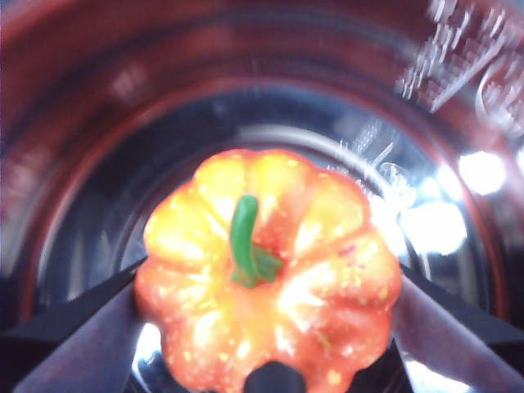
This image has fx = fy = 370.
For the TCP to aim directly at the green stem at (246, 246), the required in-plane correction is 0 in to the left and 1 in up.
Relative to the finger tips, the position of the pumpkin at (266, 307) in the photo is lower.
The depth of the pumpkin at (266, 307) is 4 in.
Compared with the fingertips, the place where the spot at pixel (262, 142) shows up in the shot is higher.
